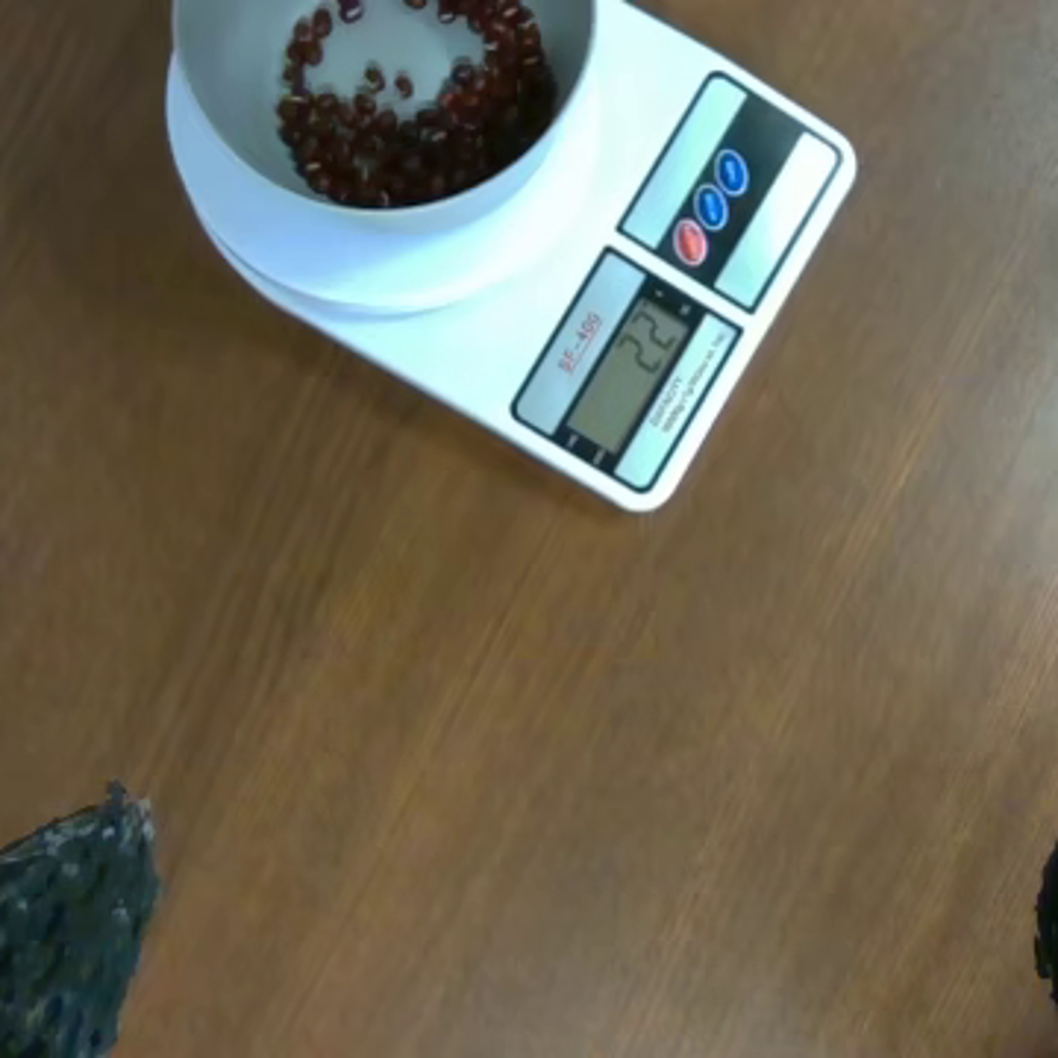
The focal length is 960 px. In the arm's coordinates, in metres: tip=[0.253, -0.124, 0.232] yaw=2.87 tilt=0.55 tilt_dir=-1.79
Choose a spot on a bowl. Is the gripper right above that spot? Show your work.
Bowl: pixel (236, 69)
Where the gripper would land: (629, 688)
Offset right in the picture ~ -0.123 m
Offset up in the picture ~ 0.192 m
Picture right, in the arm's axes = (cos(yaw), sin(yaw)) = (cos(2.87), sin(2.87)) = (-0.963, 0.268)
Picture up, in the arm's axes = (-sin(yaw), cos(yaw)) = (-0.268, -0.963)
Move = offset right * picture right + offset up * picture up = -0.123 * (-0.963, 0.268) + 0.192 * (-0.268, -0.963) = (0.067, -0.218) m
Target = tip + move = (0.253, -0.124) + (0.067, -0.218) = (0.320, -0.342) m
Distance to move = sqrt(0.067**2 + (-0.218)**2) = 0.228 m
Lined up (within 0.02 m)? 0.228 >= 0.02, so no
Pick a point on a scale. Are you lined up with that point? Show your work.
Scale: pixel (568, 312)
Where the gripper would land: (629, 688)
Offset right in the picture ~ -0.022 m
Offset up in the picture ~ 0.128 m
Picture right, in the arm's axes = (cos(yaw), sin(yaw)) = (cos(2.87), sin(2.87)) = (-0.963, 0.268)
Picture up, in the arm's axes = (-sin(yaw), cos(yaw)) = (-0.268, -0.963)
Move = offset right * picture right + offset up * picture up = -0.022 * (-0.963, 0.268) + 0.128 * (-0.268, -0.963) = (-0.013, -0.129) m
Target = tip + move = (0.253, -0.124) + (-0.013, -0.129) = (0.240, -0.253) m
Distance to move = sqrt((-0.013)**2 + (-0.129)**2) = 0.130 m
Lined up (within 0.02 m)? 0.130 >= 0.02, so no
